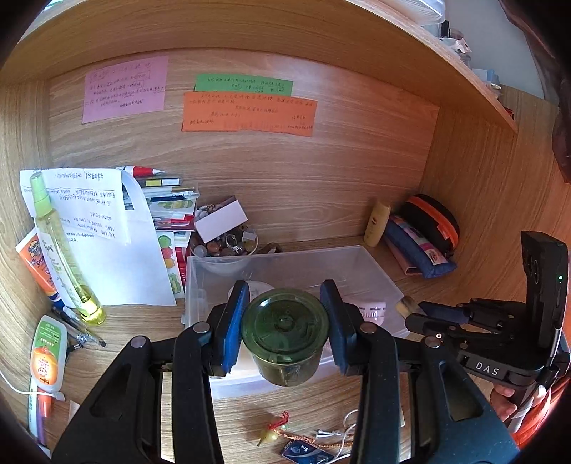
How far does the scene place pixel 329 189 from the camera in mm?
412

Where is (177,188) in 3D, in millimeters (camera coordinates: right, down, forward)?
(-143, -56, 261)

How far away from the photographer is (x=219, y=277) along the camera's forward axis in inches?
11.21

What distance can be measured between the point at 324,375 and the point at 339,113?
1.286ft

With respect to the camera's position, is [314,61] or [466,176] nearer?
[314,61]

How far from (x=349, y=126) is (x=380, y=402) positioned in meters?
0.397

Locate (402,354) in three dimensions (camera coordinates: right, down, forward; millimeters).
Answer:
(45, 47, 66)

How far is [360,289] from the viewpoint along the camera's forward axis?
0.332m

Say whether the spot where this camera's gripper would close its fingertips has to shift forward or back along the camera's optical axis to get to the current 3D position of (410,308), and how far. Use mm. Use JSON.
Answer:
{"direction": "forward", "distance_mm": 46}

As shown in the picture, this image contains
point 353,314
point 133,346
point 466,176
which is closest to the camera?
point 133,346

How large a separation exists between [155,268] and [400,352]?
0.875 ft

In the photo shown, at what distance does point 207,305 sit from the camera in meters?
0.279

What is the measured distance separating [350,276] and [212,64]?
399mm

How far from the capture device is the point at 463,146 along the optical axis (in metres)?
0.329

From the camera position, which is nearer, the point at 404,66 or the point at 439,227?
the point at 404,66

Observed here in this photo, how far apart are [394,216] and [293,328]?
0.446 metres

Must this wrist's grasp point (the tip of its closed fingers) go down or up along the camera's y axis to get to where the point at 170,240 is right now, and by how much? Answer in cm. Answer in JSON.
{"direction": "up", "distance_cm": 2.4}

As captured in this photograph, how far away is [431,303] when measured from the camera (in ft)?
0.584

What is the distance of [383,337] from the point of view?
0.229 feet

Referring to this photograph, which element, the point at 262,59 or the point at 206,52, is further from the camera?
the point at 262,59

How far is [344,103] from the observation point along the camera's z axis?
323mm

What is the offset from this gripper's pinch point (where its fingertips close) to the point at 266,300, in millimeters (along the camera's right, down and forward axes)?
(-9, 0, -26)

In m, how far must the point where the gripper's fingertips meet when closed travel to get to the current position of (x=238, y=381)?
0.093

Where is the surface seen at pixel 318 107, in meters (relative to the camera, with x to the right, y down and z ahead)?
(0.053, -0.203, 0.318)

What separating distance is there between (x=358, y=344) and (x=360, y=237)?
446mm

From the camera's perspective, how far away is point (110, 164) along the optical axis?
0.835 ft

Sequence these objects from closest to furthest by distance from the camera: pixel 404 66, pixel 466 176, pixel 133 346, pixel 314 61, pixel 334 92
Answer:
1. pixel 133 346
2. pixel 404 66
3. pixel 314 61
4. pixel 334 92
5. pixel 466 176
